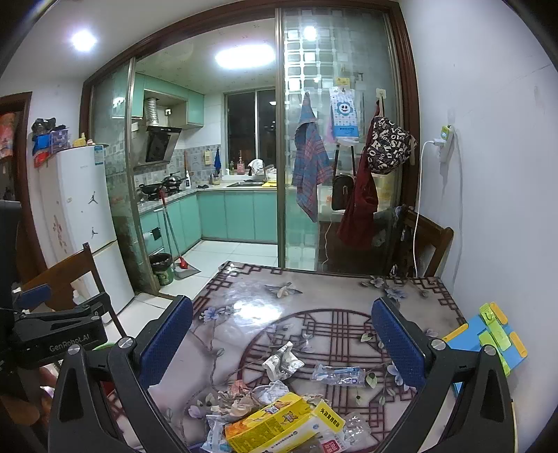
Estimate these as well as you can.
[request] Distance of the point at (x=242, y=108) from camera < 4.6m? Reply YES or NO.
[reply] YES.
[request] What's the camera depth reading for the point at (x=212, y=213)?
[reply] ~2.90m.
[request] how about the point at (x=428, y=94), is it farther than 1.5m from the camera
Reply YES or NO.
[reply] NO.
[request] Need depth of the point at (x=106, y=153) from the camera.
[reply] ~1.35m.
